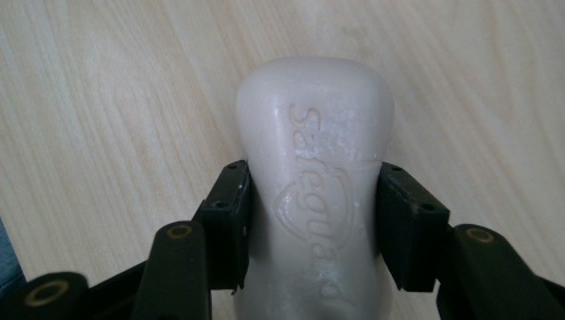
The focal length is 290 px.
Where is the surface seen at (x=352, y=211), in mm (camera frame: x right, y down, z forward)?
(17, 12, 70)

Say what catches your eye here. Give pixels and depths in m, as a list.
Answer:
- tabletop (100,100): 0.136 m
- soap bar (313,120): 0.069 m

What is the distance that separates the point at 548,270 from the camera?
13.8cm

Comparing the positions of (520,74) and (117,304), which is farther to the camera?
(520,74)

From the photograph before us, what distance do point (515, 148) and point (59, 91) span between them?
22.1 centimetres

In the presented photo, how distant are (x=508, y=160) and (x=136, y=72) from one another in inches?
7.27

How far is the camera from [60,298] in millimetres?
50

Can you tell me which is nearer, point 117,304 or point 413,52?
point 117,304

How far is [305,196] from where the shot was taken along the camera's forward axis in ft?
0.23

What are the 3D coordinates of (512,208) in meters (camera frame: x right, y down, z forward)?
(0.112, 0.024, 0.139)

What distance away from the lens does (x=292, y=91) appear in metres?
0.07

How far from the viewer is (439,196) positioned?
0.14m

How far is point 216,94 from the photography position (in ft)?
0.45

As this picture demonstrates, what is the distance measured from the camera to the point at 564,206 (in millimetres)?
140

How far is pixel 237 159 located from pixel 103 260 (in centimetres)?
7.7

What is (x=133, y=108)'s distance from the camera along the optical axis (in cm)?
13.6

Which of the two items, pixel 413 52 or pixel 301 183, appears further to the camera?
pixel 413 52

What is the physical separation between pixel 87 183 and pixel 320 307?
0.12 m
